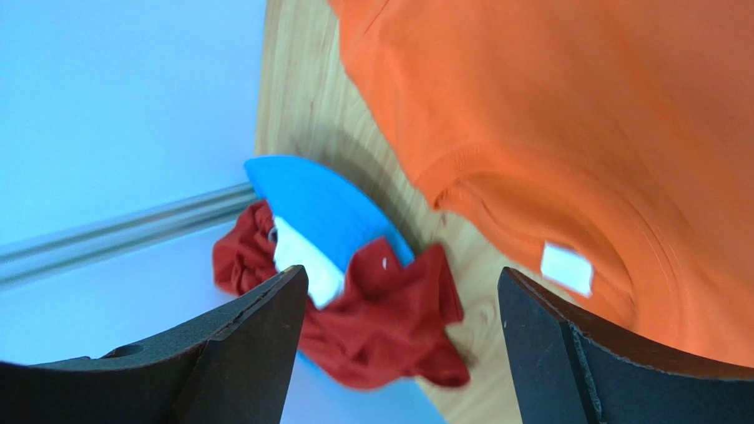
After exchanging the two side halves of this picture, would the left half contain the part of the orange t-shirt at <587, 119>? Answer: Yes
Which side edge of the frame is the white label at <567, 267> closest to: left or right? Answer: Right
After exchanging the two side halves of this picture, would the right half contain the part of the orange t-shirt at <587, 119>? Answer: No
